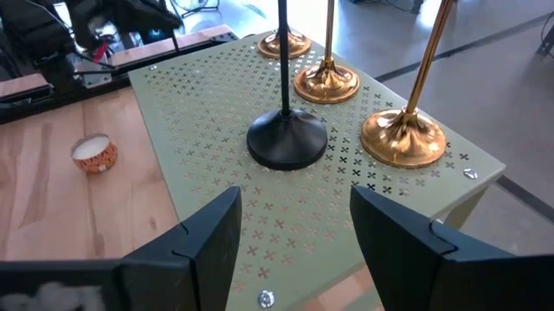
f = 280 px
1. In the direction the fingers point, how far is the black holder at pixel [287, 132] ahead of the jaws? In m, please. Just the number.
0.116
